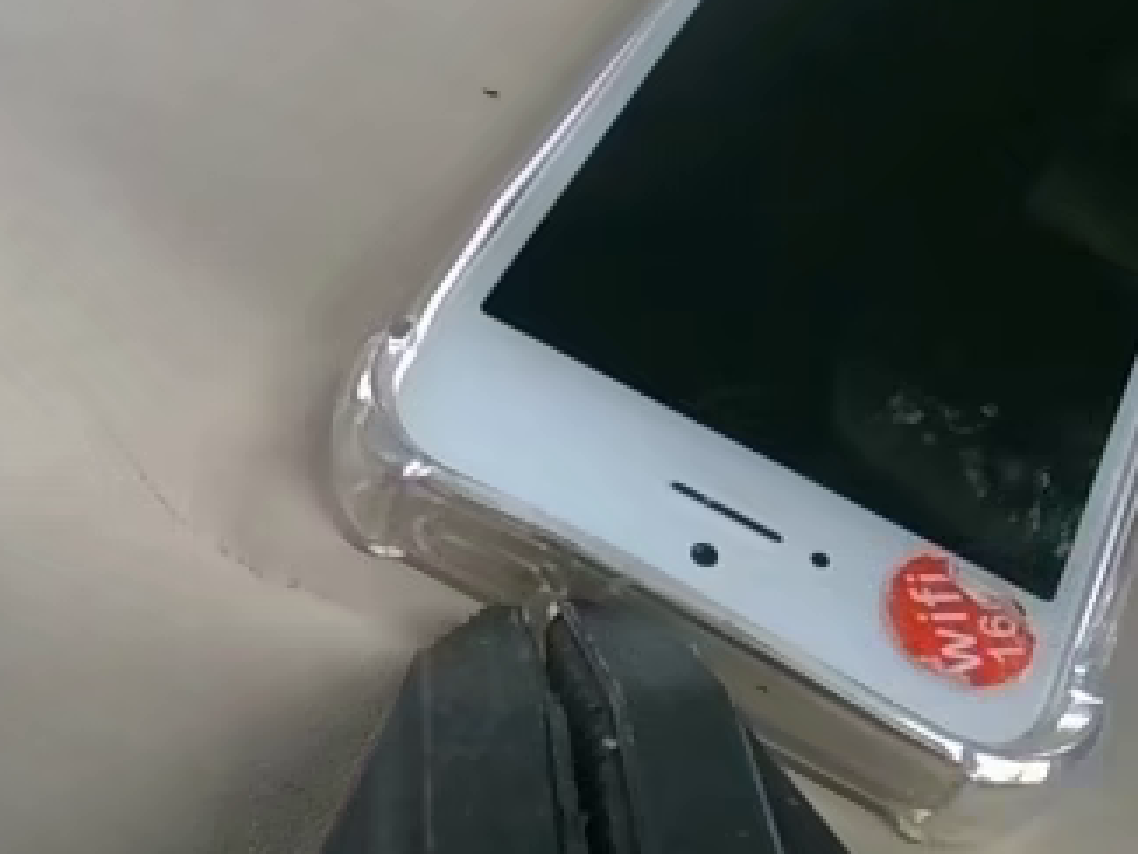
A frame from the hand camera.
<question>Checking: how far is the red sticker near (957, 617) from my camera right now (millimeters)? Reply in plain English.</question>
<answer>The z-distance from the camera to the red sticker near (957, 617) is 103 mm.</answer>
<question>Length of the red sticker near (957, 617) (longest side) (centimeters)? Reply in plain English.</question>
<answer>At its longest, the red sticker near (957, 617) measures roughly 1.2 cm.</answer>
